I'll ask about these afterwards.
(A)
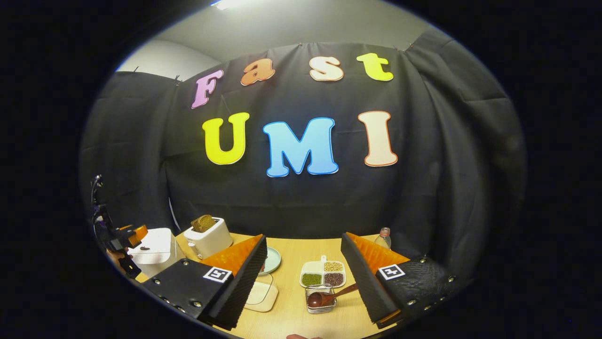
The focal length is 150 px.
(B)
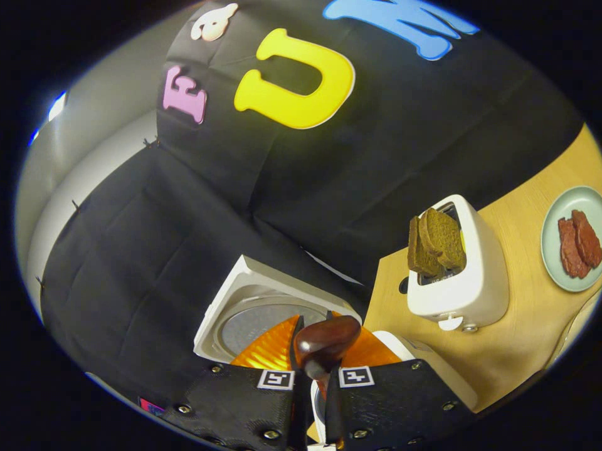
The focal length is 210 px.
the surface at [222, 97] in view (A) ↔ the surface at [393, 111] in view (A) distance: 1000 millimeters.
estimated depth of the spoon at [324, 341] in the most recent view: 80 millimeters.
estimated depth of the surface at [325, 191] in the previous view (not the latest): 711 millimeters.
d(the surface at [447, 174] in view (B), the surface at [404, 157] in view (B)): 122 millimeters.
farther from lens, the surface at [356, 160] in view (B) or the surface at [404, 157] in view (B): The surface at [356, 160] in view (B).
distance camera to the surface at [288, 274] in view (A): 445 millimeters.
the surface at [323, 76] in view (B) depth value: 336 millimeters.
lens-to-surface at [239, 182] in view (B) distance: 685 millimeters.
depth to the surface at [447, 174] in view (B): 374 millimeters.
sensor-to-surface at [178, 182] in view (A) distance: 790 millimeters.
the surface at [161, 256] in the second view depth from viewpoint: 709 millimeters.
